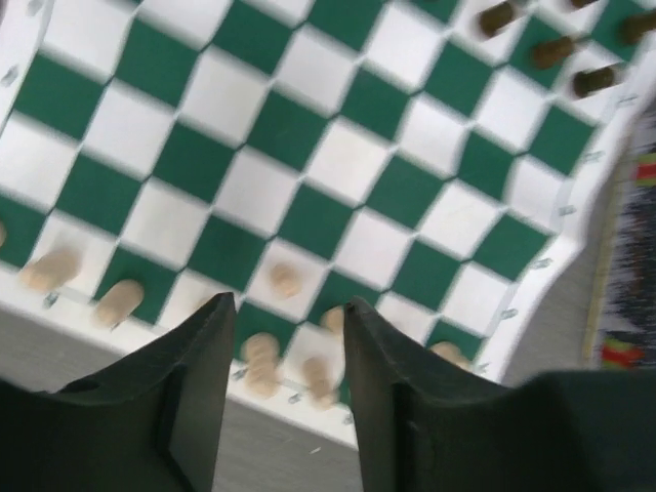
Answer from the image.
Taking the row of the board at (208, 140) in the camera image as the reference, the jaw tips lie below it.
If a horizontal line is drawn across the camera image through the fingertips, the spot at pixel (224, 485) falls below it.
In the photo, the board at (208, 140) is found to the left of the gripper.
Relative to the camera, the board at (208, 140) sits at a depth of 23.6 centimeters.
